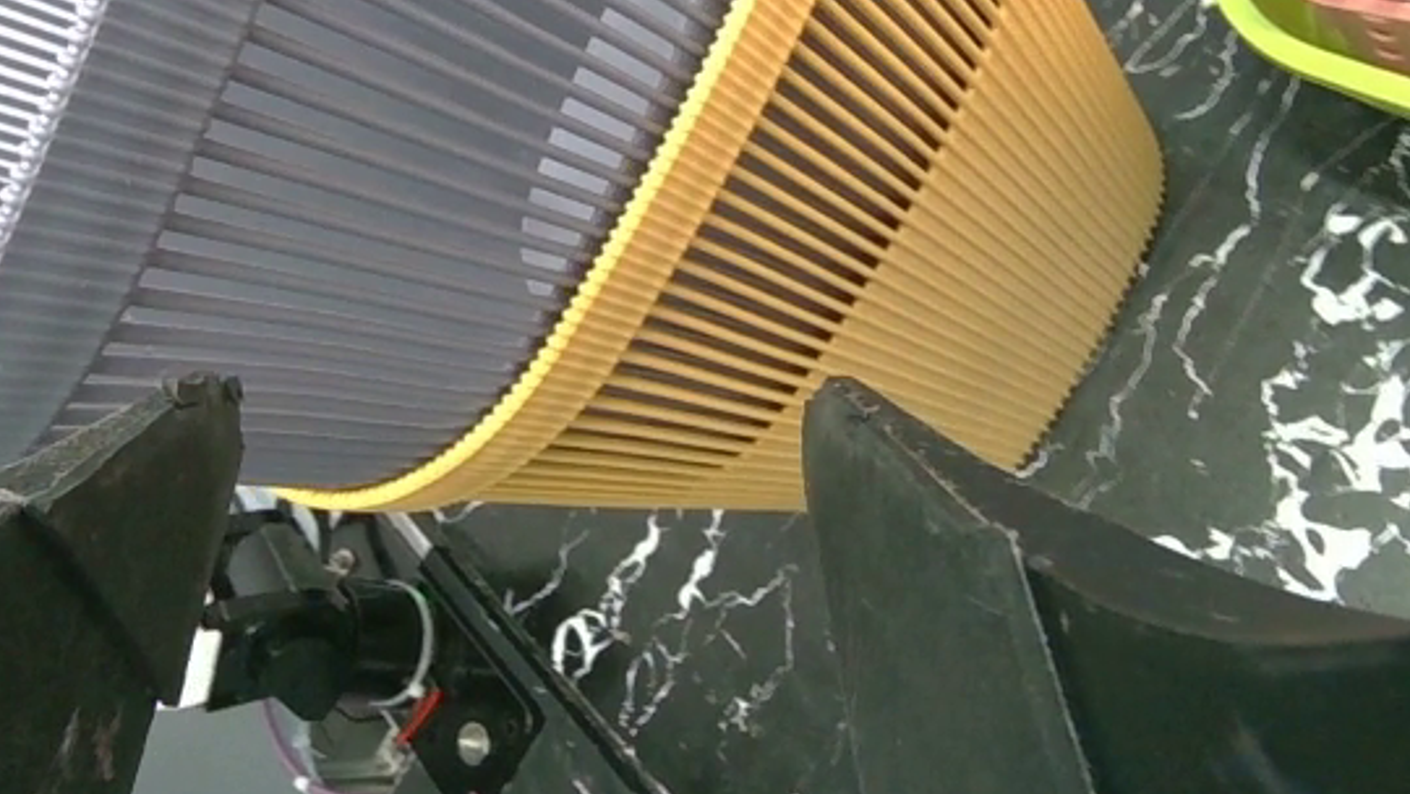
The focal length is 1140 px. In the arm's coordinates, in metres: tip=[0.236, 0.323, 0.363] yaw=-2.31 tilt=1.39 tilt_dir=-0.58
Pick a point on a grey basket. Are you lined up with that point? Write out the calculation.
Grey basket: at (204, 95)
Going straight down, the gripper lands at: (1206, 647)
Gap right in the picture ~ -0.030 m
Gap up in the picture ~ 0.045 m
Picture right, in the arm's axes = (cos(yaw), sin(yaw)) = (cos(-2.31), sin(-2.31)) = (-0.674, -0.739)
Picture up, in the arm's axes = (-sin(yaw), cos(yaw)) = (0.739, -0.674)
Move = gap right * picture right + gap up * picture up = -0.030 * (-0.674, -0.739) + 0.045 * (0.739, -0.674) = (0.053, -0.008) m
New position = tip + move = (0.236, 0.323) + (0.053, -0.008) = (0.289, 0.315) m
Distance to move = sqrt(0.053**2 + (-0.008)**2) = 0.054 m
Lined up (within 0.02 m)? 0.054 >= 0.02, so no
